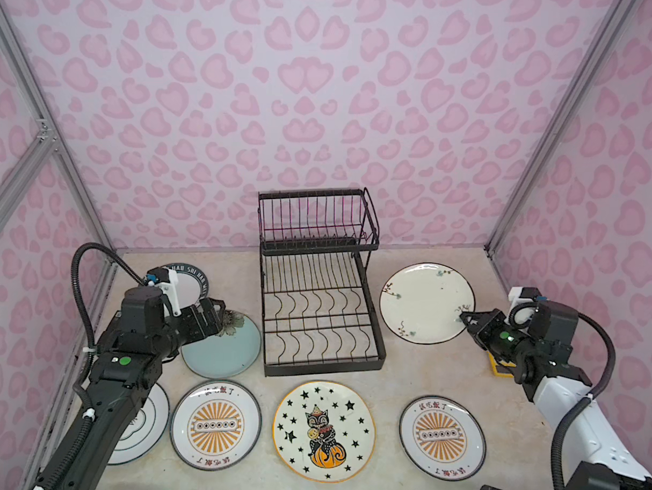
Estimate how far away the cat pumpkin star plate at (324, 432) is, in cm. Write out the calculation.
Endpoints: (273, 423), (375, 440)
Real size ≈ 22.1 cm
Apparent size = √((375 - 273)² + (440 - 423)²) = 103 px
Focal length ≈ 400 px
Distance = focal length · real size / apparent size = 400 · 22.1 / 103 = 85.8 cm
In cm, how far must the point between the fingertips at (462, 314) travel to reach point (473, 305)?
3.1
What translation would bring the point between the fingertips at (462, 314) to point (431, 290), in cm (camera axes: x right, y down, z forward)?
-3.9, -5.1, 6.9
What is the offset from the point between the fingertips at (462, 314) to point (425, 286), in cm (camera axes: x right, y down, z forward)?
-5.1, -6.0, 7.7
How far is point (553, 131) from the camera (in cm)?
94.9
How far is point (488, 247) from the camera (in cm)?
124.8
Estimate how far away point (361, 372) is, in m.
0.96
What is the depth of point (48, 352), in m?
0.98
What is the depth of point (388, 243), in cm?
126.1
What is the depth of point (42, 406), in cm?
94.6
